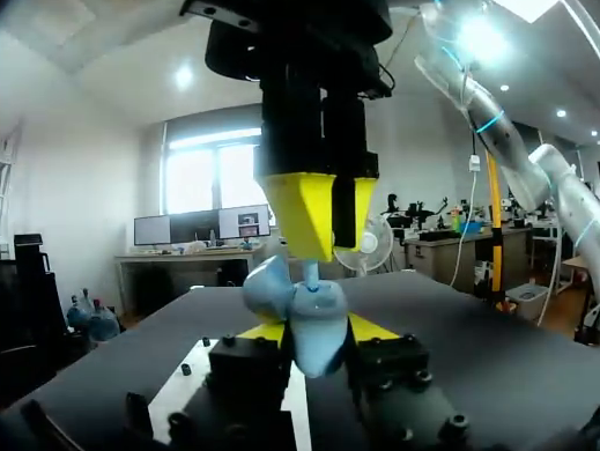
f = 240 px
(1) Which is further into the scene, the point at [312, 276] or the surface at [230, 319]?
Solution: The surface at [230, 319].
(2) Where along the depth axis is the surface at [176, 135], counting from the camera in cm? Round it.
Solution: 290 cm.
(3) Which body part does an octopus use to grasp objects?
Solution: An octopus grasps objects with its sucker-lined arms.
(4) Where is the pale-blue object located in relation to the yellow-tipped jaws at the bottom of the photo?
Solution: The pale-blue object is between the lower yellow-tipped jaws.
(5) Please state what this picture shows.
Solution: The picture shows robotic grippers with yellow tips around a smooth pale-blue object in an indoor workspace.
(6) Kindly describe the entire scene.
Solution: The scene is a bright room with white walls, ceiling lights and a window, viewed over a dark tabletop. Black gripping mechanisms occupy the foreground, and a white robotic arm extends along the right side. Desks with monitors, a fan and assorted equipment are visible in the background.
